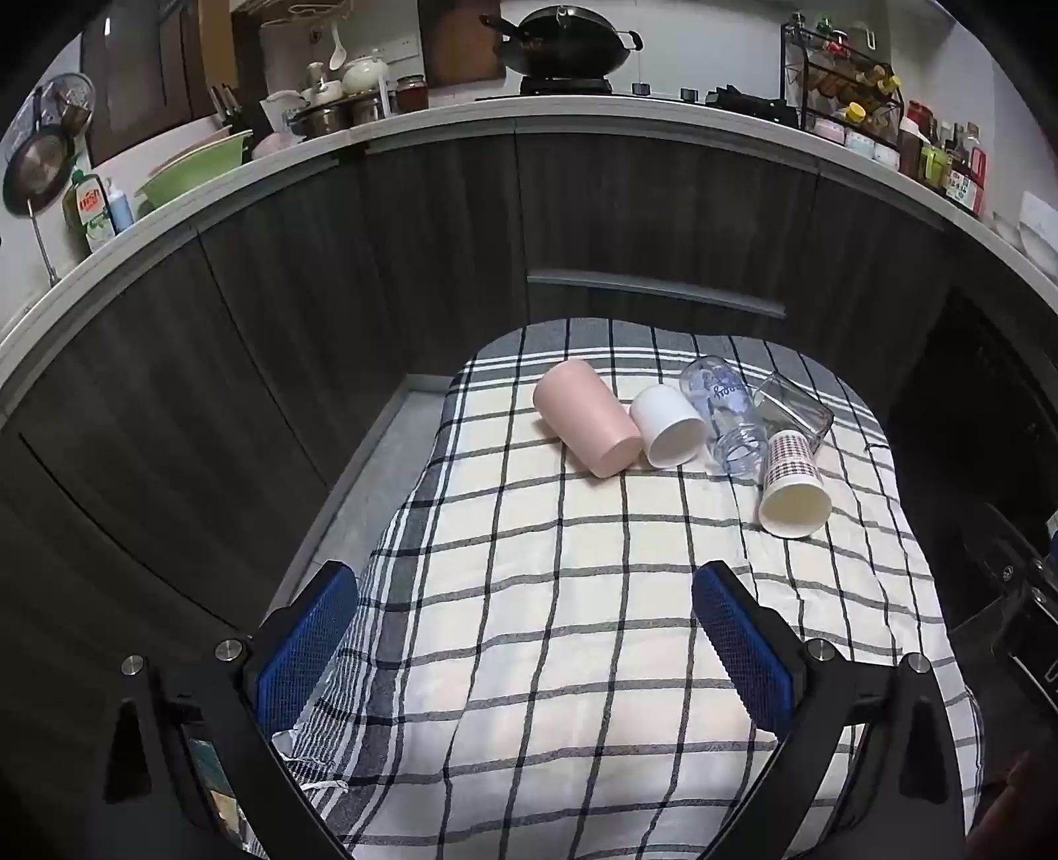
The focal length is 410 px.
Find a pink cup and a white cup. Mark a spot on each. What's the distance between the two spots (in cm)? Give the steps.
Pink cup: at (574, 401), depth ≈ 37.7 cm
White cup: at (670, 425), depth ≈ 35.2 cm
Gap across the image ≈ 8.8 cm
Depth gap = 37.7 − 35.2 = 2.5 cm
Straight-line distance = √(gap across the image² + depth gap²) = √(8.8² + 2.5²) = 9.1 cm
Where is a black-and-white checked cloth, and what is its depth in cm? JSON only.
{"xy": [527, 694], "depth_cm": 26.0}
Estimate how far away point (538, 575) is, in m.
0.33
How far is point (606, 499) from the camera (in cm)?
37.5
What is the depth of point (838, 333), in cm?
69.9
